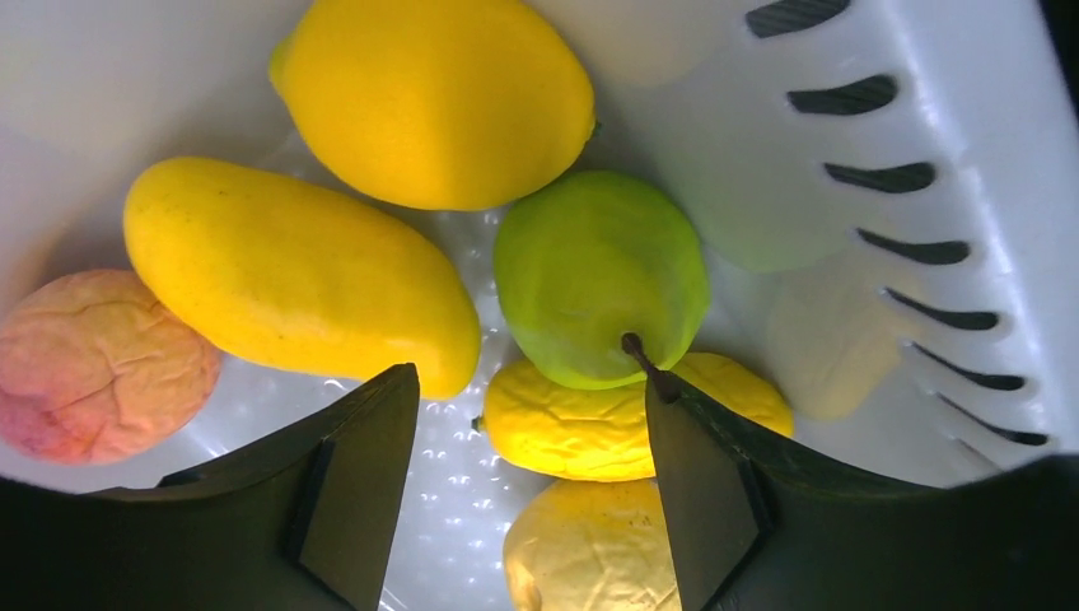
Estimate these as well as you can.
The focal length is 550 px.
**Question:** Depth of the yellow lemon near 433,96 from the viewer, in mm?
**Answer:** 134mm

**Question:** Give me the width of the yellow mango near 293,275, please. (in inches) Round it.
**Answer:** 2in

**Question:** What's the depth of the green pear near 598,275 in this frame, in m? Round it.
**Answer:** 0.14m

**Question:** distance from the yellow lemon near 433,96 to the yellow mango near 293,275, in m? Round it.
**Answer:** 0.07m

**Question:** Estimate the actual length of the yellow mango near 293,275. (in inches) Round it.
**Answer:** 4in

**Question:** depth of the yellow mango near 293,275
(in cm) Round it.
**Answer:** 16cm

